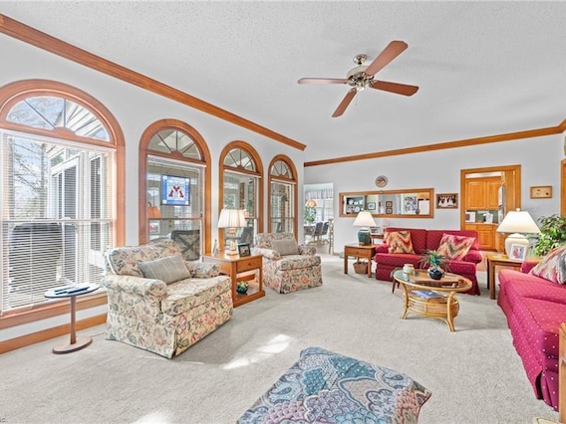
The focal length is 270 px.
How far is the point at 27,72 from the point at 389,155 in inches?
257

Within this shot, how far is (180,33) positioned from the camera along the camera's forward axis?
2.44 m

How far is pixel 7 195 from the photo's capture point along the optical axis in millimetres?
2467

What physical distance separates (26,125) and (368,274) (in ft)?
17.0

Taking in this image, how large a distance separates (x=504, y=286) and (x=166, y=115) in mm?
4619

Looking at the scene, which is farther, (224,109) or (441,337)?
(224,109)

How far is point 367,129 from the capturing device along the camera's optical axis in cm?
514

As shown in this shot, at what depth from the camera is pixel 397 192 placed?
6.58 metres

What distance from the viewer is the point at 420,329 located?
2.74 m

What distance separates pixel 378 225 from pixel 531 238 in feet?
9.60

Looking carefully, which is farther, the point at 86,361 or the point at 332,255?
the point at 332,255

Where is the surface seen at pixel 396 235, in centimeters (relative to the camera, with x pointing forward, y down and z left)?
(492, 44, -211)

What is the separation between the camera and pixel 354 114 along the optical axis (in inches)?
172

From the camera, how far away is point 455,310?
284 centimetres

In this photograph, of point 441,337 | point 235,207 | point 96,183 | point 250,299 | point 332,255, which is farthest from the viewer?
point 332,255

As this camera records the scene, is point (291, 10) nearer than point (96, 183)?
Yes

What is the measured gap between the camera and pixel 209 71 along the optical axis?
3.09m

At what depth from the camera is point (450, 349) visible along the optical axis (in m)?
2.33

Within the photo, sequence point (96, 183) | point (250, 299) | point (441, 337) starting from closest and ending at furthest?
point (441, 337) → point (96, 183) → point (250, 299)

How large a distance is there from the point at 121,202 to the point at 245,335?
2.08 meters

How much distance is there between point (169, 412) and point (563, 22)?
13.5ft

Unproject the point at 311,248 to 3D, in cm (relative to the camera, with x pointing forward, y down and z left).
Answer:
(460, 63, -50)

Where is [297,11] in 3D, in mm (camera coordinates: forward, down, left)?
(2129, -1596, -119)
